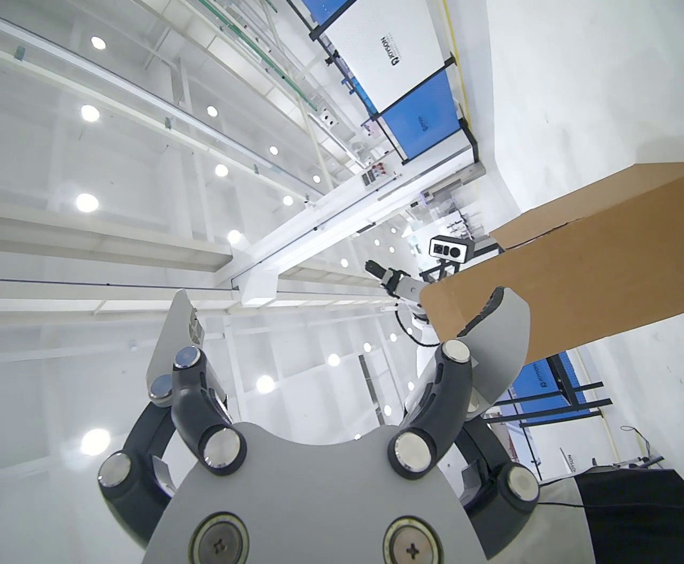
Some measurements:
How far does the spot at (367,460) lie from the point of view of this shot? Round it. Write numbers in words.
six centimetres
Quick one: depth of the spot at (138,487)? Round it. Write numbers in words.
six centimetres
Find the depth of the spot at (536,140). Round it. Write numbers in words.
thirty-two centimetres
Quick one: the spot at (385,237) or the spot at (511,93), which is farther out from the camera?
the spot at (385,237)
